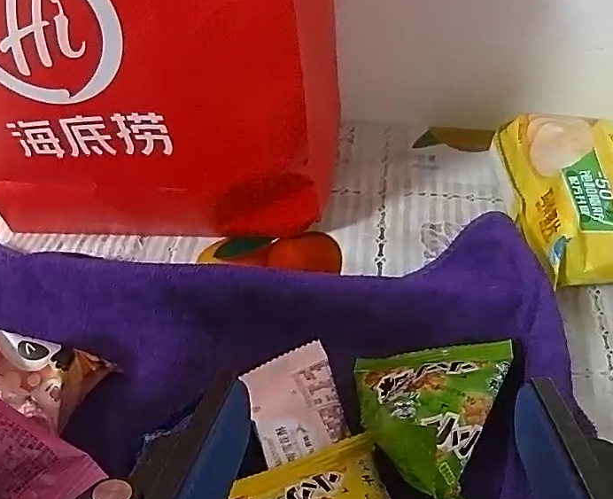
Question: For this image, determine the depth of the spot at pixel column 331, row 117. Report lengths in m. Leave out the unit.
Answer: 0.320

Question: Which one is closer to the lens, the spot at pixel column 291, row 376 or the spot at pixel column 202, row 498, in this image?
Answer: spot at pixel column 202, row 498

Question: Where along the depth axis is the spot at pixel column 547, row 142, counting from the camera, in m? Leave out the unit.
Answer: 0.273

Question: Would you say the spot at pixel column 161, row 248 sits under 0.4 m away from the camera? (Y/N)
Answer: Y

